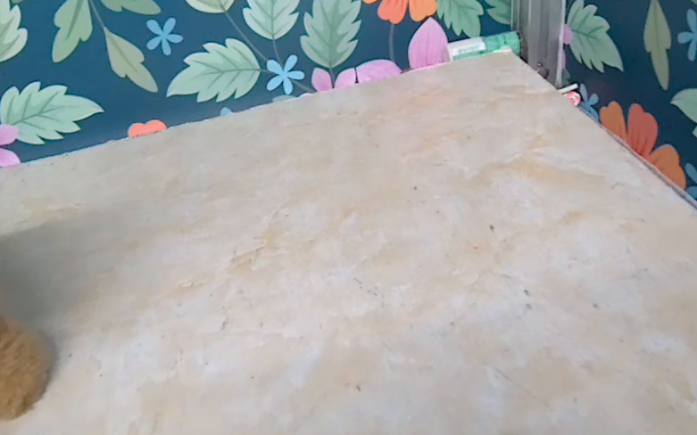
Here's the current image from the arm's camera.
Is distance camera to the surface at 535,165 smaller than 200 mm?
no
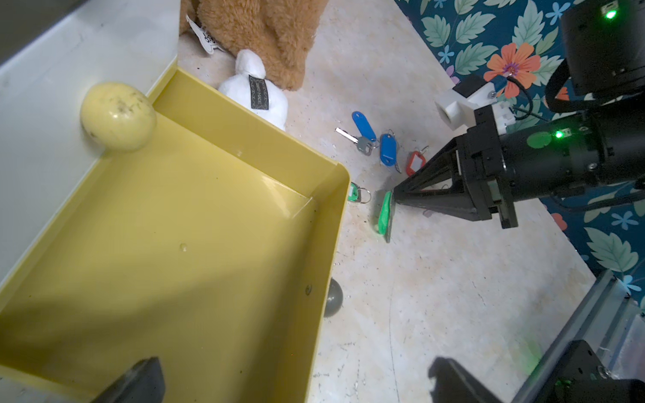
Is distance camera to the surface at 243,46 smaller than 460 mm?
yes
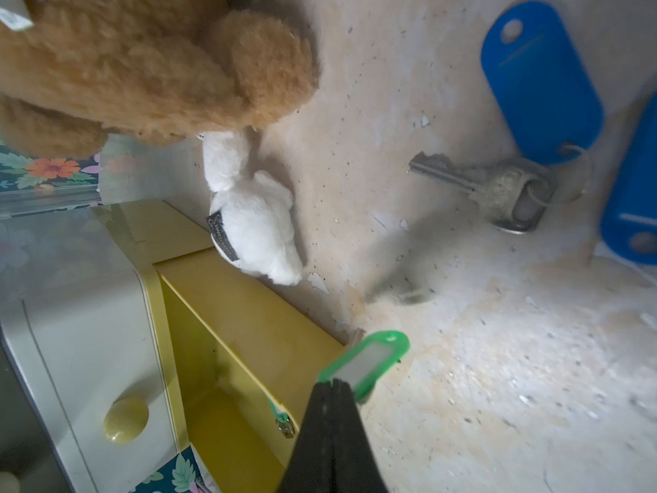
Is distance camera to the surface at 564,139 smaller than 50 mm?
no
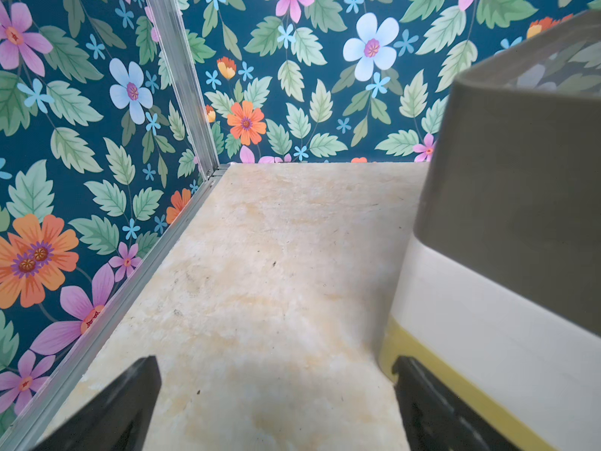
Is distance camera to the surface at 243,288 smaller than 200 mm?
no
